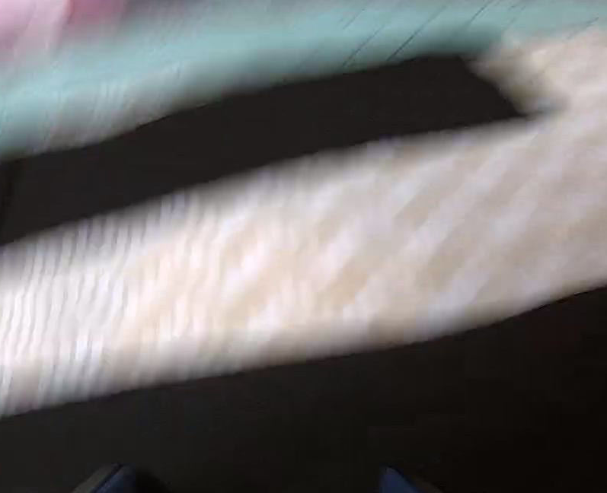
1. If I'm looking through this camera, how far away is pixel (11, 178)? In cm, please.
30.7 cm
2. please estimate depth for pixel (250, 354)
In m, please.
0.199 m
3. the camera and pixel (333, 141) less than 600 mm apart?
yes
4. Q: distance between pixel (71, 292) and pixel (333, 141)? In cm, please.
15.5 cm
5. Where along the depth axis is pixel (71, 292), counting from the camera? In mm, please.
236 mm
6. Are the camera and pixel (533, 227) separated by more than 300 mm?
no
